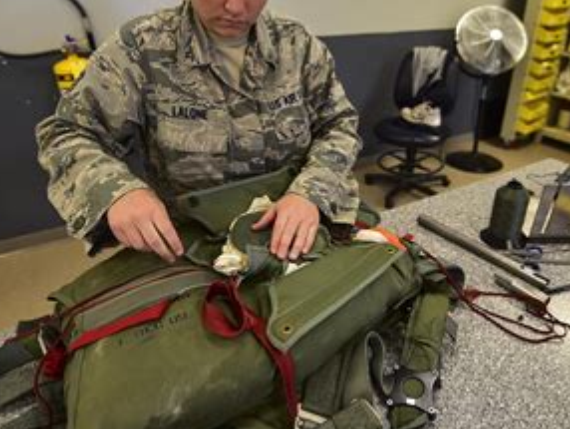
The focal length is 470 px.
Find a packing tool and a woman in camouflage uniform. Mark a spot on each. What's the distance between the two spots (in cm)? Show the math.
Packing tool: at (485, 252), depth ≈ 99.2 cm
Woman in camouflage uniform: at (206, 98), depth ≈ 96.2 cm
Gap across the image ≈ 66.3 cm
Depth gap = 99.2 − 96.2 = 3.0 cm
Distance = √(gap across the image² + depth gap²) = √(66.3² + 3.0²) = 66.4 cm
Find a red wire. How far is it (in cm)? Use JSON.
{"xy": [519, 324], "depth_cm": 84.9}
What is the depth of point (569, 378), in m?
0.754
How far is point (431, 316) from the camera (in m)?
0.804
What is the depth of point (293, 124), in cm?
102.8
